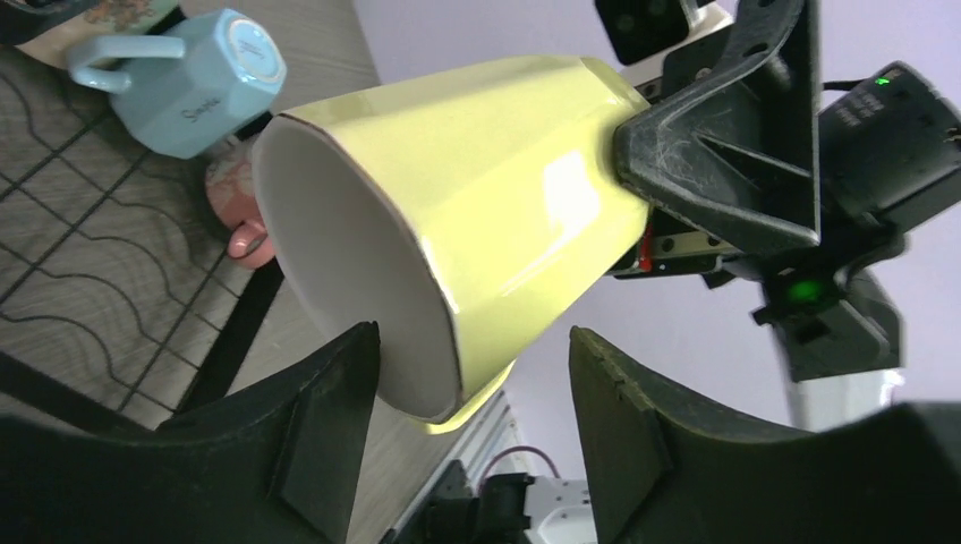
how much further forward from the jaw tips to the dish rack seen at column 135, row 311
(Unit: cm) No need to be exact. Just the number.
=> 12
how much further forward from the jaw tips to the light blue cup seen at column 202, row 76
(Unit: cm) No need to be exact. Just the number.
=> 24
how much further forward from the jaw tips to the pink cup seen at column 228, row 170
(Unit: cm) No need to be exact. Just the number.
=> 24
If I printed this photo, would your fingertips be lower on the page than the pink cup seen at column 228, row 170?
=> yes
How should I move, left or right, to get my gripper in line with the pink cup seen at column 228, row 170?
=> left
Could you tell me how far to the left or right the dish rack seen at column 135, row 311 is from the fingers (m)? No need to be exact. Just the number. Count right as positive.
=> -0.24
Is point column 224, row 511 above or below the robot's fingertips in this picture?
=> below
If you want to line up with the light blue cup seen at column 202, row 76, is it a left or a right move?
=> left
